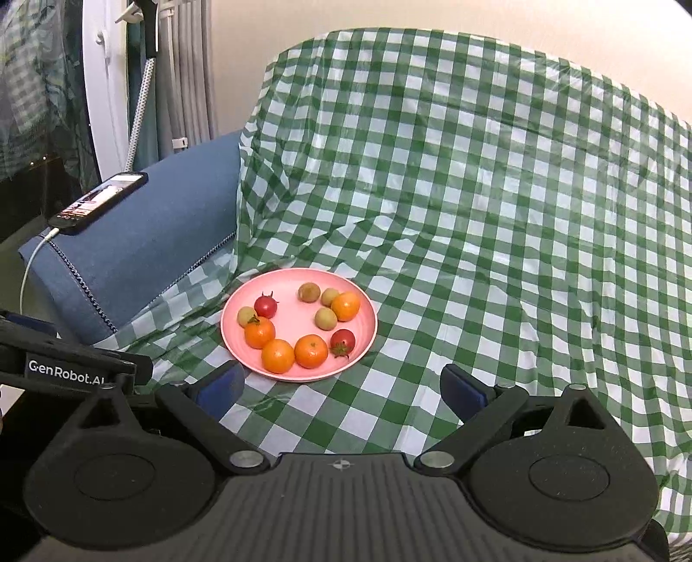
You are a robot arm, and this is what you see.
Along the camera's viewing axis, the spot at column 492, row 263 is 0.548 m out.
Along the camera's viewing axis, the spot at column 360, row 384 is 0.360 m out.
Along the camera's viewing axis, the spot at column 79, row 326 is 0.272 m out.
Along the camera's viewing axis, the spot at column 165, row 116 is 0.729 m out.
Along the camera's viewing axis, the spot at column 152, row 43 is 0.522 m out.
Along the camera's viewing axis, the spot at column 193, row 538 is 0.034 m out.
